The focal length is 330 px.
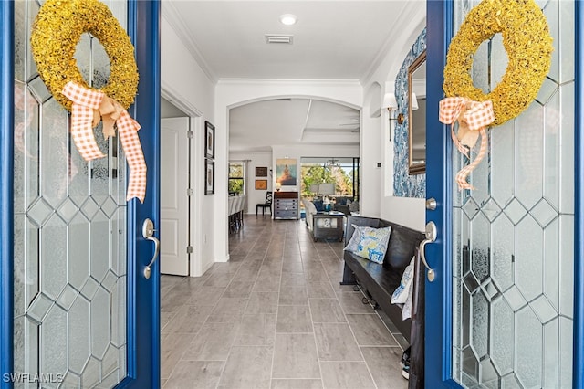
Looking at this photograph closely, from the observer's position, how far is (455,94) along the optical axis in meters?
1.06

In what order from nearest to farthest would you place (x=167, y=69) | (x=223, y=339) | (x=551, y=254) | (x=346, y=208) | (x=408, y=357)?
1. (x=551, y=254)
2. (x=408, y=357)
3. (x=223, y=339)
4. (x=167, y=69)
5. (x=346, y=208)

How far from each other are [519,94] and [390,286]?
1.94m

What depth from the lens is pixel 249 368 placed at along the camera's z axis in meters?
2.12

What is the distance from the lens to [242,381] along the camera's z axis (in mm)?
1974

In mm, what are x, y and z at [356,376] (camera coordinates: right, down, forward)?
(395, 1119, 2020)

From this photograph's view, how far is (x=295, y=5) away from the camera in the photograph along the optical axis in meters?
3.00

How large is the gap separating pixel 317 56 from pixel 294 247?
12.1 feet

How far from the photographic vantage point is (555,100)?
2.72 feet

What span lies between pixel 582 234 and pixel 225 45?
3875 millimetres

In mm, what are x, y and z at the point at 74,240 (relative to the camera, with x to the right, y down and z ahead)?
(-663, 140, 1001)

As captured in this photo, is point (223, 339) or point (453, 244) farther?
point (223, 339)

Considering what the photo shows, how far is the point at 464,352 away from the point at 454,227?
43 cm

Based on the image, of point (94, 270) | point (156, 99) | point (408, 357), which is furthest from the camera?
point (408, 357)

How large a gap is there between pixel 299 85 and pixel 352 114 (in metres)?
2.85

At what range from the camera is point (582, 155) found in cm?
71

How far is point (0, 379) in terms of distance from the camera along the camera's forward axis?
743 mm

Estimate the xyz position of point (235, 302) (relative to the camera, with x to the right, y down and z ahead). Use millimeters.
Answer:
(-573, 1105, 3357)

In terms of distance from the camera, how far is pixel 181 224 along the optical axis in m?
4.38

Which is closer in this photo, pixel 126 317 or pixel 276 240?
pixel 126 317

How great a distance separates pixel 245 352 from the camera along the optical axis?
233cm

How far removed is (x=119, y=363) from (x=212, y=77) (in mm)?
4313

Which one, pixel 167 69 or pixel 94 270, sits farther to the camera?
pixel 167 69
